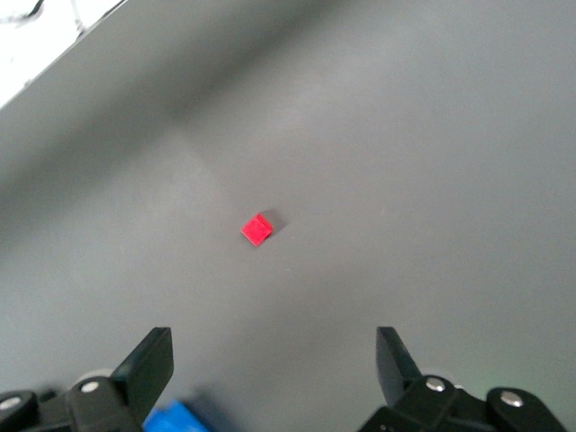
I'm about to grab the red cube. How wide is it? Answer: approx. 1.8in
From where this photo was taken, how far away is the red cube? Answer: approx. 23.0in
